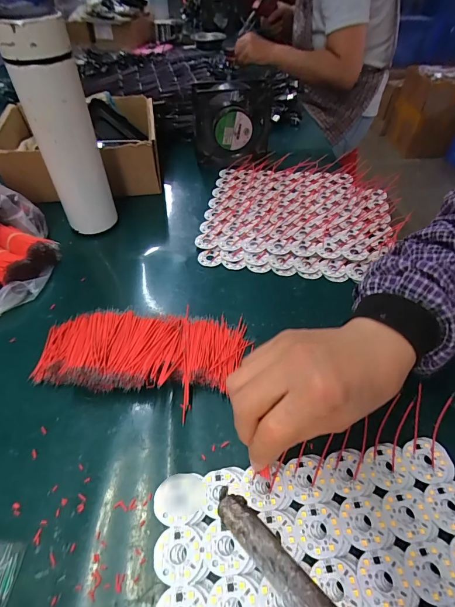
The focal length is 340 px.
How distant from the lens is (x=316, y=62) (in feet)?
2.929

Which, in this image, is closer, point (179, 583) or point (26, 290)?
point (179, 583)

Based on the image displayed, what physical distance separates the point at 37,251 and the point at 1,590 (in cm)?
30.4

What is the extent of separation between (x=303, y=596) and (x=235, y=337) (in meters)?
0.229

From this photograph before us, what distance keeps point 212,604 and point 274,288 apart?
0.921 ft

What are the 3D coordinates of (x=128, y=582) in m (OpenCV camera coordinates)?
(-0.062, 0.176, 0.214)

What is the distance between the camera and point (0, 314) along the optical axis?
1.162ft

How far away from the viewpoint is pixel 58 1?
1.071 metres

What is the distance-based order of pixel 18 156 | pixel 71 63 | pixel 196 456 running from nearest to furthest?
pixel 196 456, pixel 71 63, pixel 18 156

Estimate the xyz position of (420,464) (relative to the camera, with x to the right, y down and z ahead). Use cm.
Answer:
(14.4, 12.0, 25.2)

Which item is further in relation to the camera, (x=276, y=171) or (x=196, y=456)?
(x=276, y=171)

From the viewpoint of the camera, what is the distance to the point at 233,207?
48.2 centimetres

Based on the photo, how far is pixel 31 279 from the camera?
14.66 inches

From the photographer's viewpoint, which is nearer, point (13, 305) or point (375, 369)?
point (375, 369)

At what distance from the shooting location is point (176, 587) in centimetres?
20.6

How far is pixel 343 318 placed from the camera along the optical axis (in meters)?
0.349

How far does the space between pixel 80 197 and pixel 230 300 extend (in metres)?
0.229

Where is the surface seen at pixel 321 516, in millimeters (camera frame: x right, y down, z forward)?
(64, 144, 230)

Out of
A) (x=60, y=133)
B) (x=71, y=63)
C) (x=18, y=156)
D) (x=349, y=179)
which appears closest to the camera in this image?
(x=71, y=63)

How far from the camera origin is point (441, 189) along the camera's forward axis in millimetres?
1762

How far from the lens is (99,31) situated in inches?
42.22

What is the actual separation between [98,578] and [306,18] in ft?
4.005

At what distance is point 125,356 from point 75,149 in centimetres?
24.8
